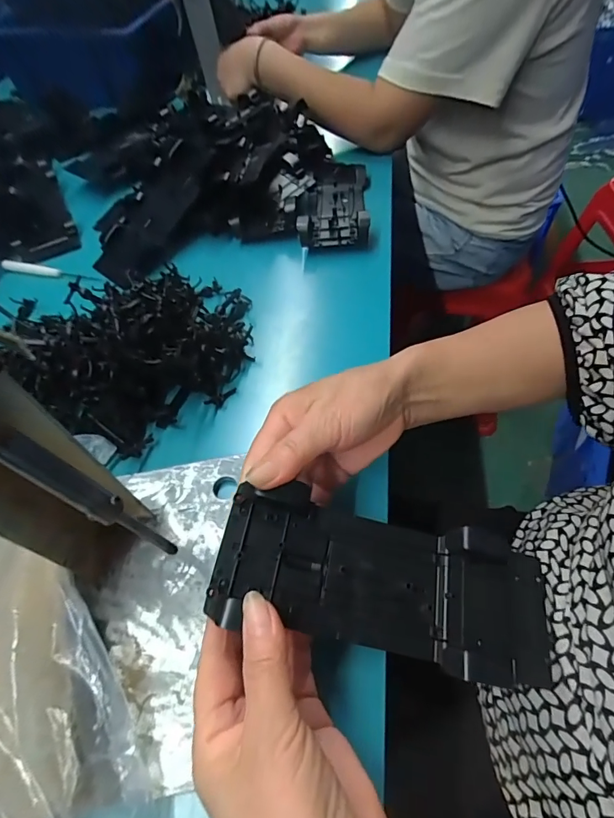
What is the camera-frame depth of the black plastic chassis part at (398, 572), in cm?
24.0
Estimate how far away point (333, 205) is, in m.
0.495
